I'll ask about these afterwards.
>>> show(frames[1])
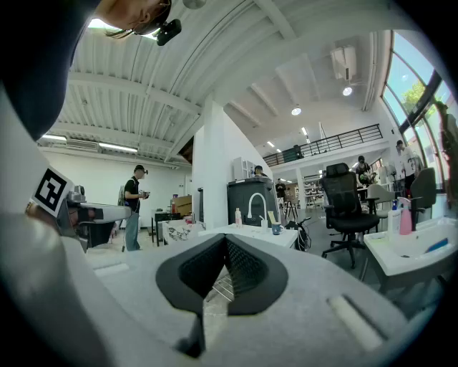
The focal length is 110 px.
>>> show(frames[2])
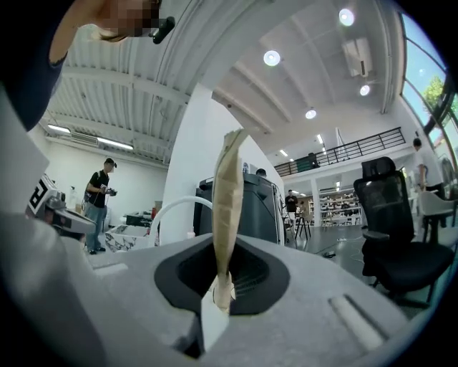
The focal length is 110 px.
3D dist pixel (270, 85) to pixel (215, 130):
13.2 ft
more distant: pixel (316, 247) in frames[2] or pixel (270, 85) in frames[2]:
pixel (270, 85) in frames[2]
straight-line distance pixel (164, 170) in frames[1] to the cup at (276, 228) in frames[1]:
14.6 ft
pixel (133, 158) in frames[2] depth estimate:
10.3 ft
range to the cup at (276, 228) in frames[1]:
2.5 ft
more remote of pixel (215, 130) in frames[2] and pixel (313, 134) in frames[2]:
pixel (313, 134) in frames[2]
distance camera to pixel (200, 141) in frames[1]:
7.6 ft
